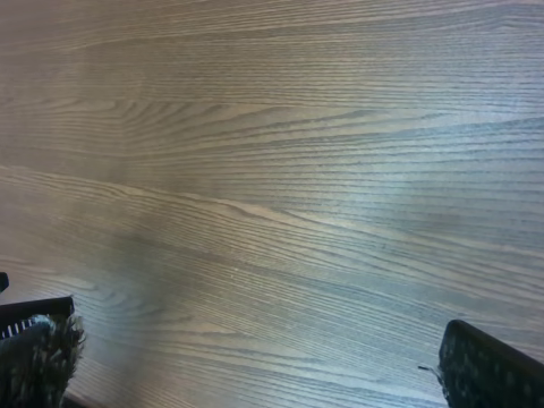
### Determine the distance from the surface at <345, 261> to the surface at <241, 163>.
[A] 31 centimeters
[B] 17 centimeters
B

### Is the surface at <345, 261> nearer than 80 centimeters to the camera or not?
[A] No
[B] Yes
B

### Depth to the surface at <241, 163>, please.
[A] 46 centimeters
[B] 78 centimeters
A

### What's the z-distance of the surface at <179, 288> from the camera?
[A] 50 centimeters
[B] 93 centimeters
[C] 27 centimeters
A

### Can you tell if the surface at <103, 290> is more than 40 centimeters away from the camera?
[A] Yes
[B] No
A

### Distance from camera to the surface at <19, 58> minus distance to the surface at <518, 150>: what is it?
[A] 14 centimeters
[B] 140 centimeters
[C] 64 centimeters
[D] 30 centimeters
D

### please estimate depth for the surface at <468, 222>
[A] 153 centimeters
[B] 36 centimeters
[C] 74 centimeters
B

